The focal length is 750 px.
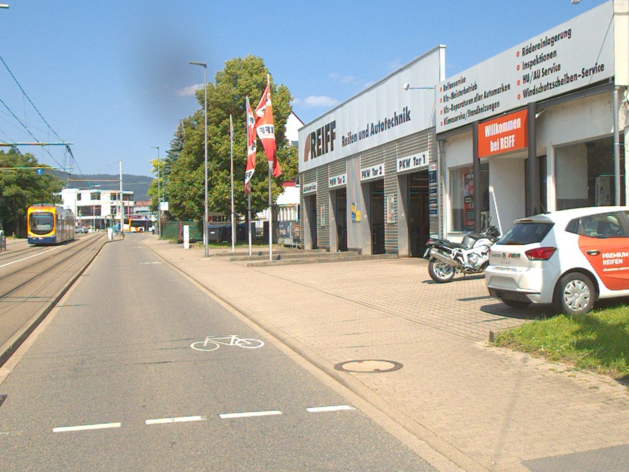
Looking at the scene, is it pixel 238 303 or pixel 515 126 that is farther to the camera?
pixel 515 126

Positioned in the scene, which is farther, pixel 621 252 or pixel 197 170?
pixel 197 170

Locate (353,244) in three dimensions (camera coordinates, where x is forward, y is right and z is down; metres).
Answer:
(33.97, 1.79, 0.36)

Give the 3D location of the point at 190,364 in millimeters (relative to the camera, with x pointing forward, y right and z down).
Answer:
(8528, -1421, 1403)

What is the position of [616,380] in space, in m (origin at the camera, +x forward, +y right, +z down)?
(6.80, 2.74, 1.25)

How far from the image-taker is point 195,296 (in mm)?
17148

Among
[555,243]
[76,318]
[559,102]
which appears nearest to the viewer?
[555,243]

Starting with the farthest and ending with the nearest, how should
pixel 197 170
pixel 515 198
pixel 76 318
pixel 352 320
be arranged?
pixel 197 170 → pixel 515 198 → pixel 76 318 → pixel 352 320

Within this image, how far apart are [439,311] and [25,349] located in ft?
20.7

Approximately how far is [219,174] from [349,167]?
1650 centimetres

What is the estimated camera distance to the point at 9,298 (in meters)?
16.2

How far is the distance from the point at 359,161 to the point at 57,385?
85.8ft

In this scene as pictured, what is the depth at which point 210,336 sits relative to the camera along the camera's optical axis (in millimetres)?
10695

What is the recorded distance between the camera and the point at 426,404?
21.0ft

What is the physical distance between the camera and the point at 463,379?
7.26 m

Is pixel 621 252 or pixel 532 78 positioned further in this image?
pixel 532 78

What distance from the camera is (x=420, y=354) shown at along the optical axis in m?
8.56

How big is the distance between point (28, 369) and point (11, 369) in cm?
19

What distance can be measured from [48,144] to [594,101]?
39162mm

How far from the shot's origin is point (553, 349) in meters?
8.17

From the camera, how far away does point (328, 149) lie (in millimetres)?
37351

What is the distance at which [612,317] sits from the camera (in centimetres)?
894

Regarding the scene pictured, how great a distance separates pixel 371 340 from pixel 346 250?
23.9 metres
